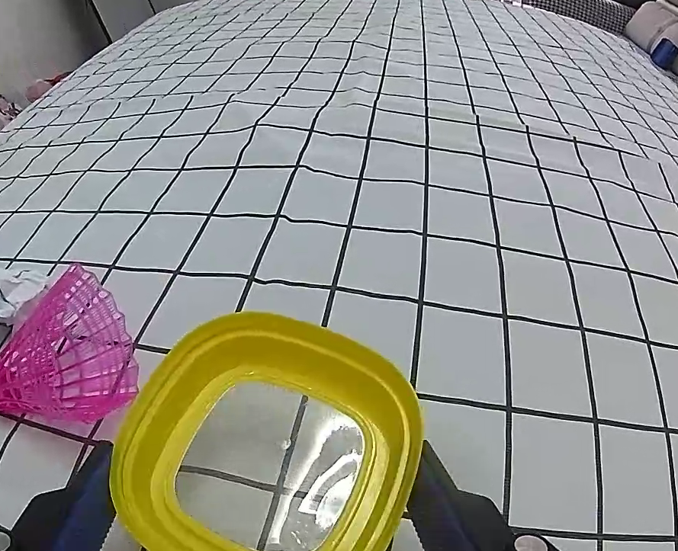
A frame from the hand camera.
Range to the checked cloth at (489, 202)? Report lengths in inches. 10 in
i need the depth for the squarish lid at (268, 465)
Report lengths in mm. 148 mm
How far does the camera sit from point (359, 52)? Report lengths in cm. 46 cm
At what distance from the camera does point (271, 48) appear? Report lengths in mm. 476 mm
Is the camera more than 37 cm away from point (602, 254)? No
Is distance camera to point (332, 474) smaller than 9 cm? No
